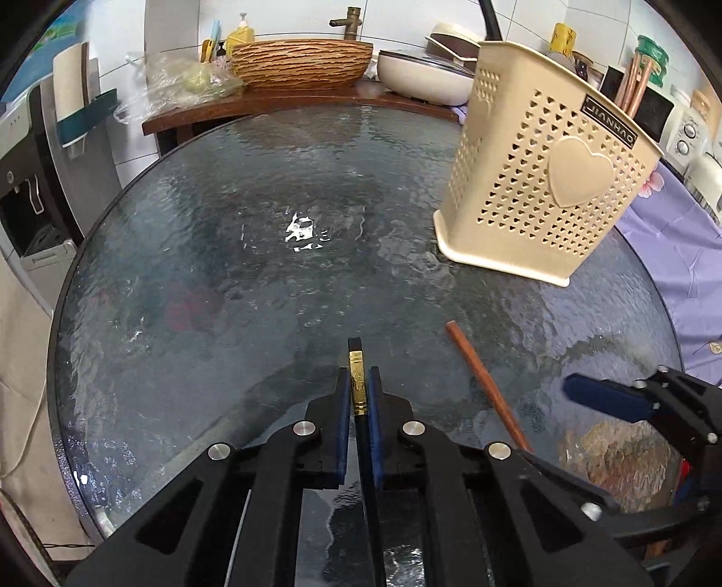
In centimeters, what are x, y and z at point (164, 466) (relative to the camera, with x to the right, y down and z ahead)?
(-9.5, 7.9, 9.2)

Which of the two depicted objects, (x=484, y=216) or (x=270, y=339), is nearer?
(x=270, y=339)

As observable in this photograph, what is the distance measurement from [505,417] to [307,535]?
0.385 feet

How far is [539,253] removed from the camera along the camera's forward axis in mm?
179

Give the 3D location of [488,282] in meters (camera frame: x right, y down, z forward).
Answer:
(0.095, -0.016, 0.190)

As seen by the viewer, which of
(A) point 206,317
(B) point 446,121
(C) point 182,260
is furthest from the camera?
(B) point 446,121

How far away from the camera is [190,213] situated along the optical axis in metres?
0.20

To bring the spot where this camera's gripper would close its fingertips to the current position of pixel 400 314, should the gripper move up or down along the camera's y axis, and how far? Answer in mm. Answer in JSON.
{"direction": "up", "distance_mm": 28}

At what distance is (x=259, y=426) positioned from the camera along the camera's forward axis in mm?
115

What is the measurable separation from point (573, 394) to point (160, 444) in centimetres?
24.5

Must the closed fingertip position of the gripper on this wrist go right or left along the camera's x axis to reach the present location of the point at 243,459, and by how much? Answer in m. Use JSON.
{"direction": "left", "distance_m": 0.035}

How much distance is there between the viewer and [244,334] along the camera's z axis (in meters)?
0.14

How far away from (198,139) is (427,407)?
1.443 feet

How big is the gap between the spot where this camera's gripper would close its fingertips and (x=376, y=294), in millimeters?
58

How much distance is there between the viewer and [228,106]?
17.90 inches

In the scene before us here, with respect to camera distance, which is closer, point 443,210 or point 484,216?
point 484,216

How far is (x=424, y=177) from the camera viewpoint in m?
0.28

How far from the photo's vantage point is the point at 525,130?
4.26 inches

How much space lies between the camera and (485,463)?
2.47 inches

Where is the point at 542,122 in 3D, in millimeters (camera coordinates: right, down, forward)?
(99, -99, 102)

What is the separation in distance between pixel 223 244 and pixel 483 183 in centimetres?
18.0

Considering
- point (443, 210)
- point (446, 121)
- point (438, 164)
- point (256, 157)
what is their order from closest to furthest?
point (443, 210) < point (256, 157) < point (438, 164) < point (446, 121)

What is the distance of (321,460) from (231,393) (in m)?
0.07

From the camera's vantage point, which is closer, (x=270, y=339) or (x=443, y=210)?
(x=270, y=339)

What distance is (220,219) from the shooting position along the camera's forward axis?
0.648 feet

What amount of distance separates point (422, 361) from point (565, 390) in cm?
10.8

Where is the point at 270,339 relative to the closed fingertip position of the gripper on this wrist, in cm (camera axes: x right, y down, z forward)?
(-4.8, -1.6, 1.2)
